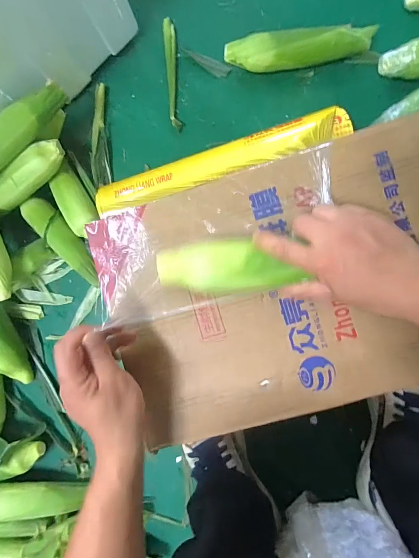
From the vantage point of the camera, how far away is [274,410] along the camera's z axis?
0.374 metres

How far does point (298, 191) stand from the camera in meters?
0.370

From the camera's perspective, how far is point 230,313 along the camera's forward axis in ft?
1.245

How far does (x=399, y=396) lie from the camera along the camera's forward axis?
483mm

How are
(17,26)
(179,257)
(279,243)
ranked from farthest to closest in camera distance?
(17,26), (179,257), (279,243)

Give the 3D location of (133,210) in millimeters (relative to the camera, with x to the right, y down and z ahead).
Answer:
(-96, -87, 397)

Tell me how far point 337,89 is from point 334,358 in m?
0.483

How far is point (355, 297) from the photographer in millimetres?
286

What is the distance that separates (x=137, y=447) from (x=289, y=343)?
7.90 inches

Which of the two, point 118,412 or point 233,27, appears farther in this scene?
point 233,27

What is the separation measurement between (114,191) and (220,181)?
0.208 metres

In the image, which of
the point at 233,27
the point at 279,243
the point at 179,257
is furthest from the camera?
the point at 233,27

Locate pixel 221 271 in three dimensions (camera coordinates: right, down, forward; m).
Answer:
(0.013, -0.008, 0.339)

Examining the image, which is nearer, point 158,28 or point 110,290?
point 110,290

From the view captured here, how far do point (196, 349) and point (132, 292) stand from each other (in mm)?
104

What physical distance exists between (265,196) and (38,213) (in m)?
0.426

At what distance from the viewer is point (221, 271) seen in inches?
13.32

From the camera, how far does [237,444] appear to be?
0.546 meters

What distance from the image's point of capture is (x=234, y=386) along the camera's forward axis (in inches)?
14.87

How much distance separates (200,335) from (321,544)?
14.06 inches

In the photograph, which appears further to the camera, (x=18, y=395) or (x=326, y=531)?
(x=18, y=395)

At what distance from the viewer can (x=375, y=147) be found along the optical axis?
0.361 meters

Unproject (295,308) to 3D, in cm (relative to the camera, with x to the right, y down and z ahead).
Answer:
(10.2, 3.5, 37.1)
